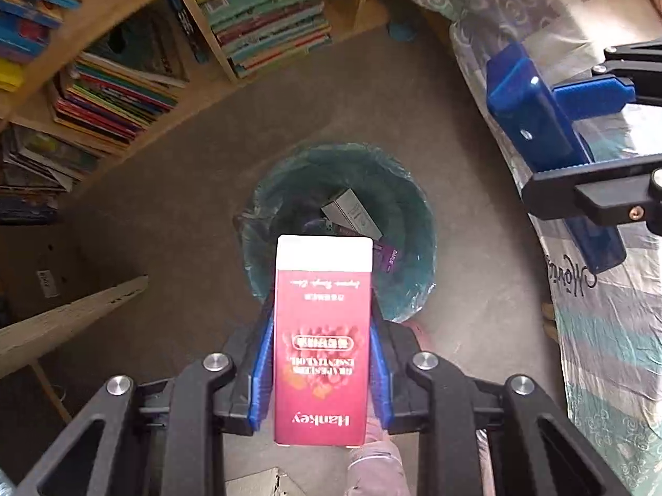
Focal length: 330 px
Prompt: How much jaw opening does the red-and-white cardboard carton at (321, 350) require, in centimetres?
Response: 2.8 centimetres or so.

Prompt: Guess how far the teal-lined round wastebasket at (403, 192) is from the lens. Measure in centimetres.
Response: 42.1 centimetres or so.

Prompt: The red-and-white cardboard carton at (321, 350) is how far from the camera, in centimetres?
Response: About 9.1 centimetres from the camera.

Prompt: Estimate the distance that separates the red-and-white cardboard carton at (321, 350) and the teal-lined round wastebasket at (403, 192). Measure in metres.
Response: Roughly 0.358 metres in a straight line.

